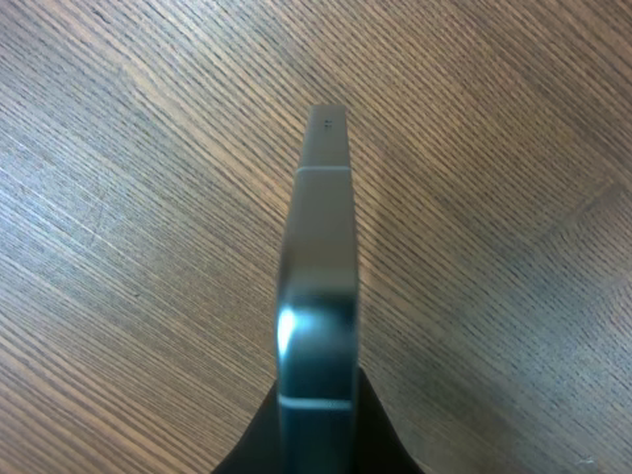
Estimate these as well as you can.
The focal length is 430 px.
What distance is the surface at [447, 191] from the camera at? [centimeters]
approximately 16.5cm

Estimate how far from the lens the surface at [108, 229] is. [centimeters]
approximately 18.2cm

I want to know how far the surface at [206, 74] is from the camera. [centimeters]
approximately 15.9cm

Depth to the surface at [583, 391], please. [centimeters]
approximately 18.8cm

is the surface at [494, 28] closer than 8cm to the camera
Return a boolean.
false

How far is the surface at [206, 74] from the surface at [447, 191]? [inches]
approximately 4.0in

